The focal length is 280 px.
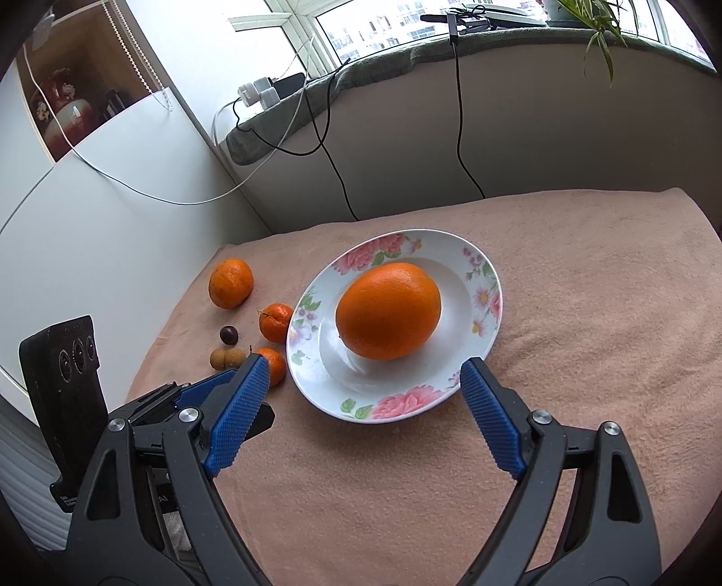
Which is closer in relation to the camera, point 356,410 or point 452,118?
point 356,410

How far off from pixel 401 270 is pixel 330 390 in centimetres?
10.1

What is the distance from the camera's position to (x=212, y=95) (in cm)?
47.5

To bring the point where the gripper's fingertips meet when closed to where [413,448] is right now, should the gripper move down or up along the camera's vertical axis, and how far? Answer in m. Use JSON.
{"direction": "down", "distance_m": 0.071}

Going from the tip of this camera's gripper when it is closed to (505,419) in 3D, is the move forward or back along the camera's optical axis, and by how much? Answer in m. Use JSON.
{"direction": "back", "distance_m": 0.061}

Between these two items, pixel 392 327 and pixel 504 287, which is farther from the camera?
pixel 504 287

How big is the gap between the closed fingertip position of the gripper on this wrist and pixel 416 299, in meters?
0.061

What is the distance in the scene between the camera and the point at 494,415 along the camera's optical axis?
2.96 inches

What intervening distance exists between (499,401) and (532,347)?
119 mm

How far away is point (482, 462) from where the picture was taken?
133 millimetres

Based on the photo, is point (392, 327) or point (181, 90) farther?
point (181, 90)

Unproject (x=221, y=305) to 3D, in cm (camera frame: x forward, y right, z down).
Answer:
(35.1, -19.7, 2.9)

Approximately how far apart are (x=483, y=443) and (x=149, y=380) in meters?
0.485

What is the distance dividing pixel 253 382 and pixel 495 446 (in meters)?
0.088

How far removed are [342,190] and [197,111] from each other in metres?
0.396

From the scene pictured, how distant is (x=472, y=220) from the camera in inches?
11.05

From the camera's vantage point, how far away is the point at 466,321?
0.629 ft

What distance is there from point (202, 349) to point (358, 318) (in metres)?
0.281

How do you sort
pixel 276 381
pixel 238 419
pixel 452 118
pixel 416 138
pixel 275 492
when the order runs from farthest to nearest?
pixel 416 138 > pixel 452 118 > pixel 276 381 > pixel 275 492 > pixel 238 419

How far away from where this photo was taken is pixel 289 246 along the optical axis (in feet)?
1.321

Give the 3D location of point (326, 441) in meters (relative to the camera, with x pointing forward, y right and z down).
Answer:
(0.185, -0.028, 0.119)

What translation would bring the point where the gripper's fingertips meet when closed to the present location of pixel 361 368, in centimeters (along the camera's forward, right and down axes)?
(8.5, -0.3, 3.0)

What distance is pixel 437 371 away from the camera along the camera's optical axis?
0.580ft

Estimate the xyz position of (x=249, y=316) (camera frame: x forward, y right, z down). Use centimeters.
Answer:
(33.8, -14.7, 4.1)

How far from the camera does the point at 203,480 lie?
0.045m

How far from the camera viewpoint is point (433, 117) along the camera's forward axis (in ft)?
1.156

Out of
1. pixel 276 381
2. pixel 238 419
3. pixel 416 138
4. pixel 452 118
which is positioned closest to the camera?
pixel 238 419
